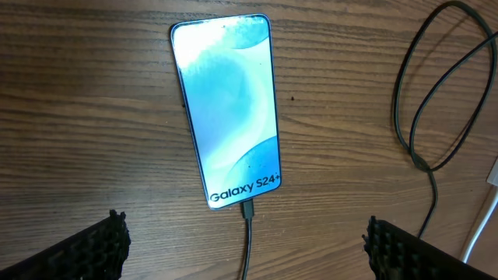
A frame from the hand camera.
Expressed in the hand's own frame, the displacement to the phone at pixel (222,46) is 20 millimeters to the left, 53 millimeters up and 127 millimeters forward.
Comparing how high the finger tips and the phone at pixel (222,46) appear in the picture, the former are lower.
